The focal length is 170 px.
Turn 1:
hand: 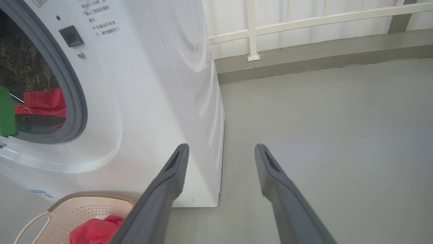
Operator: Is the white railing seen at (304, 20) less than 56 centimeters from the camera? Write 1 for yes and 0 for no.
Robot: 0
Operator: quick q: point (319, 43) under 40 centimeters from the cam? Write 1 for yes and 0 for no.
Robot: 0
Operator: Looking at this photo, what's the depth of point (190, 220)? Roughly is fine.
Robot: 42 centimeters
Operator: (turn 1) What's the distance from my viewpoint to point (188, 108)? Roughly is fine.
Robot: 28 centimeters
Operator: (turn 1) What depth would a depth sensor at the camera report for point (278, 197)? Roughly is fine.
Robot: 7 centimeters
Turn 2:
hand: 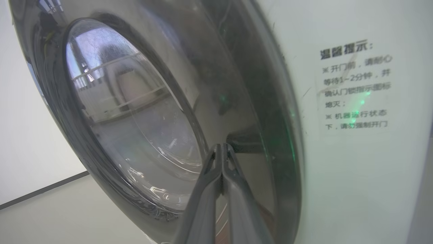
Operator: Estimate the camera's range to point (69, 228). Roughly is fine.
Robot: 74 centimeters
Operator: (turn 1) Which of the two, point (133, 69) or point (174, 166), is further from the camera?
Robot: point (133, 69)
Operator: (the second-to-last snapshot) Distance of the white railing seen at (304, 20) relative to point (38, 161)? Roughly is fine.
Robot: 111 centimeters
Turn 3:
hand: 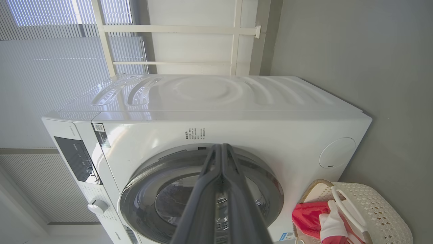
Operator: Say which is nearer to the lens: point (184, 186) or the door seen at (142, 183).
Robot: the door seen at (142, 183)
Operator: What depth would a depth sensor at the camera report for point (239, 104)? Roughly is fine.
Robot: 45 centimeters
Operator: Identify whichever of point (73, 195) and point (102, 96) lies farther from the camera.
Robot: point (73, 195)
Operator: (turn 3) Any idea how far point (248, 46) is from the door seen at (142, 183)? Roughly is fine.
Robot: 93 centimeters
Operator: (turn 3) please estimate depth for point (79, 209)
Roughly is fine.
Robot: 159 centimeters
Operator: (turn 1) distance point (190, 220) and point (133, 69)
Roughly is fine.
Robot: 39 centimeters
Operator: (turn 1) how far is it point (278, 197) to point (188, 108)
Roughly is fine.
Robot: 22 centimeters
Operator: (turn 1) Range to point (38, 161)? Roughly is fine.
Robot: 35 centimeters
